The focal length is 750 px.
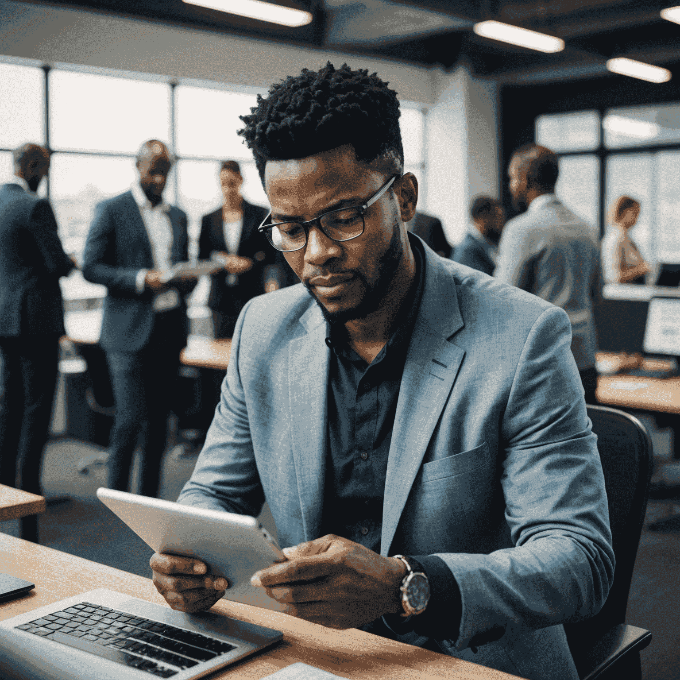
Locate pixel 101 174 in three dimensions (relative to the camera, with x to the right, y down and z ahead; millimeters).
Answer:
(-2046, -1420, 6426)

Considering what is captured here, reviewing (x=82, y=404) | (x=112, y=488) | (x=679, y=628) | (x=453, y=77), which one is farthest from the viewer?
(x=453, y=77)

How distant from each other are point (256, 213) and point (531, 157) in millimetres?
2058

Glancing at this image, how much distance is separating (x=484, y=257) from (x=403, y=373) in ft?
12.7

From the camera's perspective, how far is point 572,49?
794 cm

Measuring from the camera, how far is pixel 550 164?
344 cm

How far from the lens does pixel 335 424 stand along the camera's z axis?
130 cm

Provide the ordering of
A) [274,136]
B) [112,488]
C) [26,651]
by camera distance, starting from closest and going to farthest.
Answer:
1. [26,651]
2. [274,136]
3. [112,488]

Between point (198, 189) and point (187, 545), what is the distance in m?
6.50

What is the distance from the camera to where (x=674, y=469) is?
185 inches

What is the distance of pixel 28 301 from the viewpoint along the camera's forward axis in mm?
3605

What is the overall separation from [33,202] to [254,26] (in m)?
4.29

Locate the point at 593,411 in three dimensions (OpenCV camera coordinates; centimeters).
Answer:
(47, 13, 139)

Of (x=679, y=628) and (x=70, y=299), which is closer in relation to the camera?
(x=679, y=628)

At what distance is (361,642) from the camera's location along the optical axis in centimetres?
97

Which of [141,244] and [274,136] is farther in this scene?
[141,244]

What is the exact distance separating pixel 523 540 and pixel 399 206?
0.56 m

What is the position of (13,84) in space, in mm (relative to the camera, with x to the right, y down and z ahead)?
(-2536, -1983, 5828)

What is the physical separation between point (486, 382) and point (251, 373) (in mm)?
456

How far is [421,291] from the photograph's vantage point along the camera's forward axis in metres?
1.30

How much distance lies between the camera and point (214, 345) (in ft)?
15.5

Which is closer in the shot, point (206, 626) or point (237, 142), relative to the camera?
point (206, 626)

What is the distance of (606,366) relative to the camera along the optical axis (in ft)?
12.7
